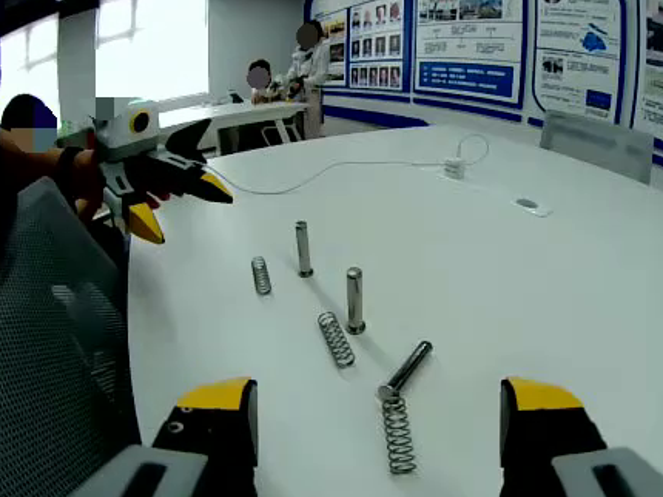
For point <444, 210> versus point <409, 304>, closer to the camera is point <409, 304>.
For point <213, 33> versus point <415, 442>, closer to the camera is point <415, 442>.
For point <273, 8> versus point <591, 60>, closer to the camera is point <591, 60>.
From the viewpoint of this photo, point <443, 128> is 113 cm away.
